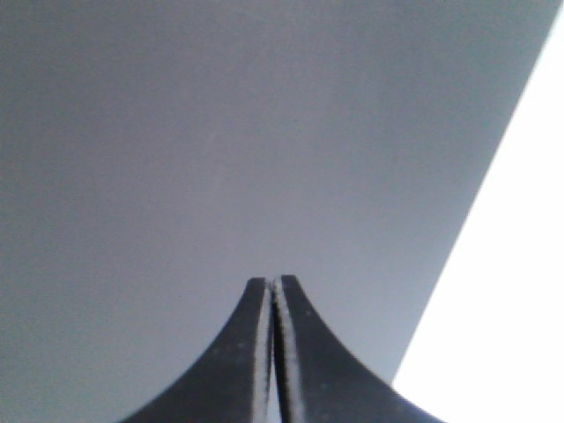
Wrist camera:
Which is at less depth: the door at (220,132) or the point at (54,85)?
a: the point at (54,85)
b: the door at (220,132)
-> a
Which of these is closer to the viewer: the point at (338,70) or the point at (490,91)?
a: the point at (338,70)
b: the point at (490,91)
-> a
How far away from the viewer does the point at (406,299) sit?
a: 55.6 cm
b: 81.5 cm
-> a
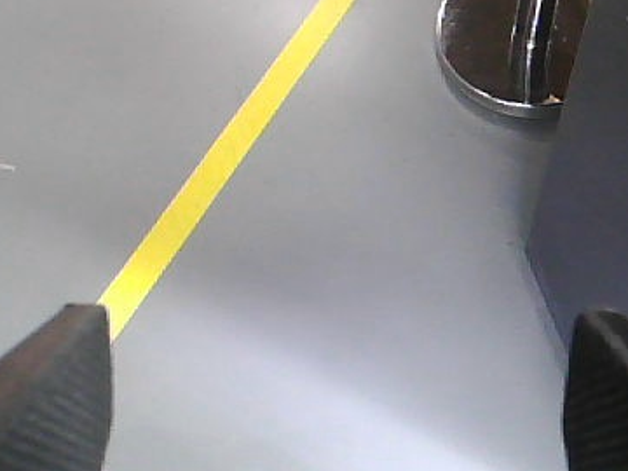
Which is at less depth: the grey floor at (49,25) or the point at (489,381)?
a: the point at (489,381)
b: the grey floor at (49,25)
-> a
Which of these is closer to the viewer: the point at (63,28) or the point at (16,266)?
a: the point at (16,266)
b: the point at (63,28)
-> a
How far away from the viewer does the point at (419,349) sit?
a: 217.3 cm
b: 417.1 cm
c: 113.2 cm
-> c
